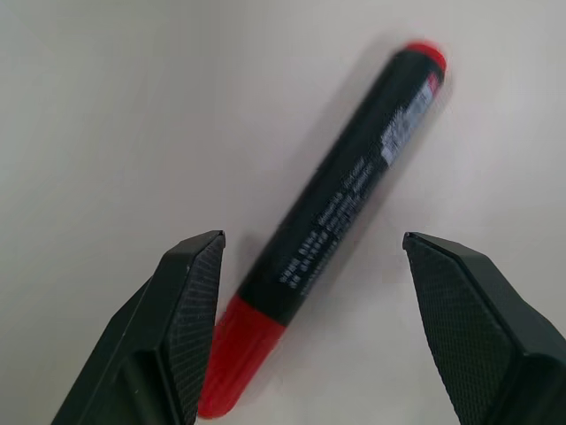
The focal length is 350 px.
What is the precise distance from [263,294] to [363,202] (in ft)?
0.139

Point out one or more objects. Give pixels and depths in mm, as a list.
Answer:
- red marker (335, 221): 107 mm

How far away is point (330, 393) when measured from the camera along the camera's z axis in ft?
0.359

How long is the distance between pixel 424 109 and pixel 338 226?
4.9 cm

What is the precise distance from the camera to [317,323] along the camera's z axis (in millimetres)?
114

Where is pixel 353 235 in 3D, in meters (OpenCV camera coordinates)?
(0.025, 0.008, 0.118)

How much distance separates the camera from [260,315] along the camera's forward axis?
0.347ft

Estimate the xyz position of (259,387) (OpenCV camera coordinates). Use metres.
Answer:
(-0.006, 0.057, 0.113)

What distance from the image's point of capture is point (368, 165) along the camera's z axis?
0.356 ft

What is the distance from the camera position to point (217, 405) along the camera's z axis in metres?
0.108

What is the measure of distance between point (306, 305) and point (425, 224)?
0.157 feet

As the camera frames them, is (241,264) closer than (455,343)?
No

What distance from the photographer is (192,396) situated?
0.070 m

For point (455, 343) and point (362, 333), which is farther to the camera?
point (362, 333)

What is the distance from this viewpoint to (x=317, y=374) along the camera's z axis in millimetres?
111

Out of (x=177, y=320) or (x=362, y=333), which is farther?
(x=362, y=333)

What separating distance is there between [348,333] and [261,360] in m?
0.029

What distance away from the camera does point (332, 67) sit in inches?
5.03
